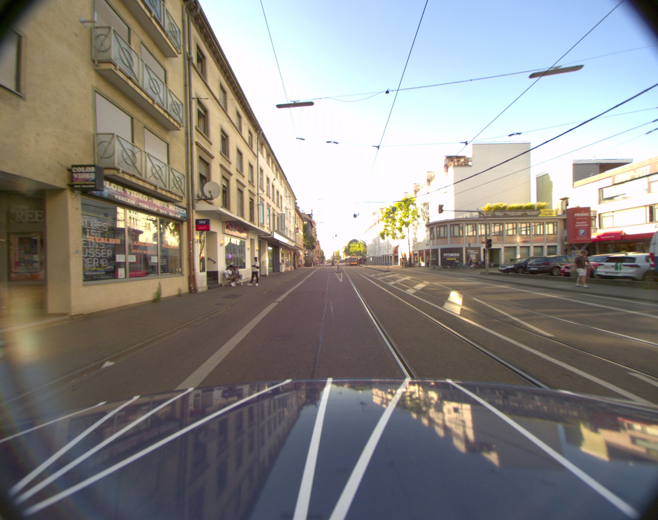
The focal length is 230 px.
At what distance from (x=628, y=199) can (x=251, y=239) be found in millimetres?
39859

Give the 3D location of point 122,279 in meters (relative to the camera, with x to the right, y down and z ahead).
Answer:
(-6.43, 0.53, 7.14)

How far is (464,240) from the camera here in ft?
98.1

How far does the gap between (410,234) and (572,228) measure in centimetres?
4191

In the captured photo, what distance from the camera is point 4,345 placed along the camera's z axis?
4391 mm

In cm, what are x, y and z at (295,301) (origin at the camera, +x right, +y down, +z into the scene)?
(-148, 165, 994)

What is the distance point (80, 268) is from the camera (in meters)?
5.99

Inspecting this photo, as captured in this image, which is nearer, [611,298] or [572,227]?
[611,298]

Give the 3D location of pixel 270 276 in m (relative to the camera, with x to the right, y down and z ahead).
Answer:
(-6.08, 1.43, 23.58)

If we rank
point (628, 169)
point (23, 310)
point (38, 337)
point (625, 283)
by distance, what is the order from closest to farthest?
point (38, 337) → point (23, 310) → point (625, 283) → point (628, 169)

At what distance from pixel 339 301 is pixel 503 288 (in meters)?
6.33

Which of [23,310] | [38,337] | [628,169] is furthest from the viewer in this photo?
[628,169]

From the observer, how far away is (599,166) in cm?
2748

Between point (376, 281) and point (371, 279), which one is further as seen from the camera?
point (371, 279)

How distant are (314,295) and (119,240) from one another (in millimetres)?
7512

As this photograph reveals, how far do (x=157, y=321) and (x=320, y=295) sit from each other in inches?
256

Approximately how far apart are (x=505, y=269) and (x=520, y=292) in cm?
1016

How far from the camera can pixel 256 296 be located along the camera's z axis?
1160 centimetres

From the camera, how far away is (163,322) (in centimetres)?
633

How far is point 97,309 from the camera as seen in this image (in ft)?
20.4

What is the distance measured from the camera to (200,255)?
11184mm

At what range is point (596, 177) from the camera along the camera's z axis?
27777 mm
